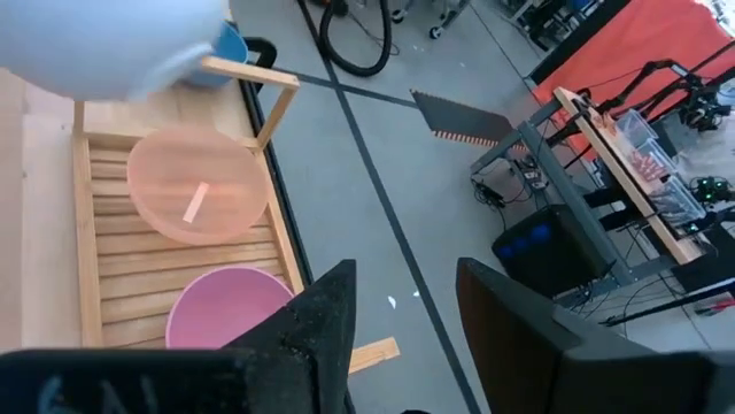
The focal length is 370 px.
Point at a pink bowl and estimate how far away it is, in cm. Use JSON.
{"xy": [233, 297], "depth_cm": 44.1}
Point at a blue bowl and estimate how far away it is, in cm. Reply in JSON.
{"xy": [231, 50], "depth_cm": 65.3}
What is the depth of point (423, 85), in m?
3.104
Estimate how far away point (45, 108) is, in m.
0.473
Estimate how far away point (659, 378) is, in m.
0.040
